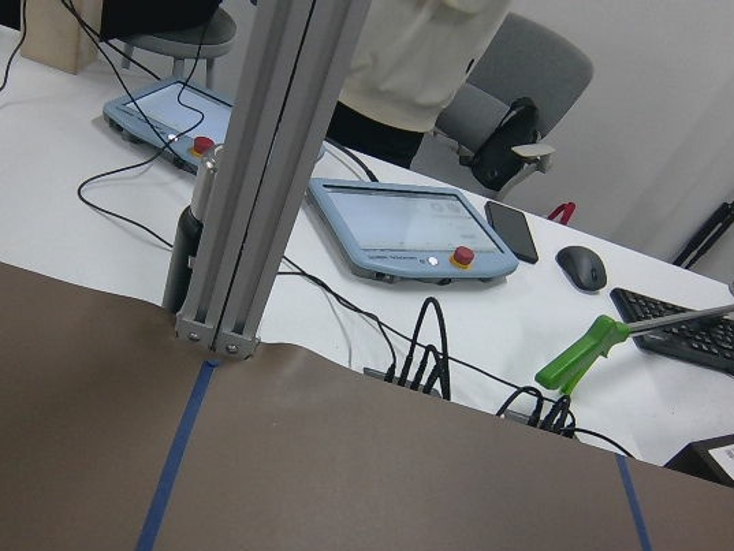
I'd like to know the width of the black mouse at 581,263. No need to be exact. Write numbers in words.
eight centimetres
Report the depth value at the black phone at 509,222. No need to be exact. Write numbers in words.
ninety-nine centimetres
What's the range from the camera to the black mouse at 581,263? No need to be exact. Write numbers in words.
ninety-five centimetres
